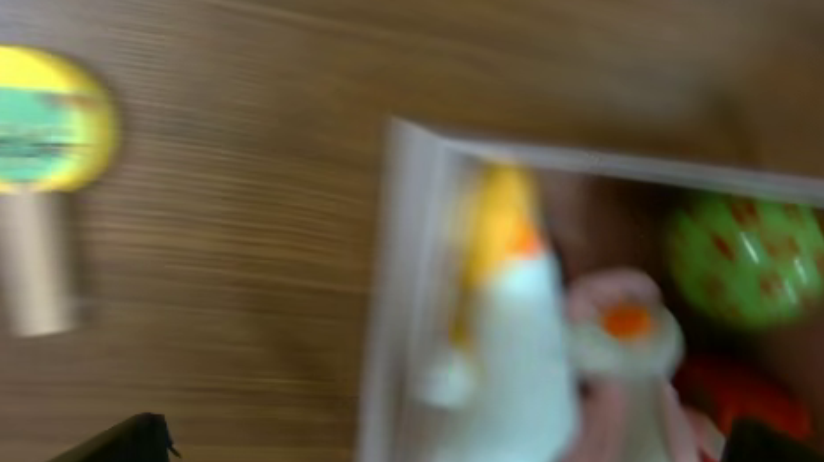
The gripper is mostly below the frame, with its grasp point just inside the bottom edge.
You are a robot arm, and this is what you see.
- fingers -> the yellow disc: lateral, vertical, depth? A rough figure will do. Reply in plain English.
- Roughly 14 centimetres left, 2 centimetres up and 11 centimetres forward.
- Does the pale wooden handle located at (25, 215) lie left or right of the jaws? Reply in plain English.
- Left!
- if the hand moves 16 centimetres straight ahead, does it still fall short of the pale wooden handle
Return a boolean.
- False
